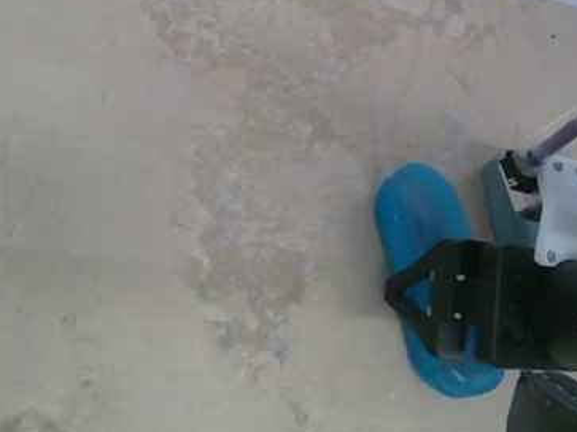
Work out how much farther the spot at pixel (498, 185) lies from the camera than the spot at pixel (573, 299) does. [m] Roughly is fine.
0.20 m
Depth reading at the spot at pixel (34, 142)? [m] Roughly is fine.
0.36 m
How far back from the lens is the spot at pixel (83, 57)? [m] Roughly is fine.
0.41 m
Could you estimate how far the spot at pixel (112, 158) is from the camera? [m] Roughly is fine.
0.38 m
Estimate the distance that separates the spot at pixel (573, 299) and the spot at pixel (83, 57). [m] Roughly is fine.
0.33 m
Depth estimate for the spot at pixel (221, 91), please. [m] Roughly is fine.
0.45 m
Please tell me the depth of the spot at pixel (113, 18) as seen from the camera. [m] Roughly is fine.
0.44 m
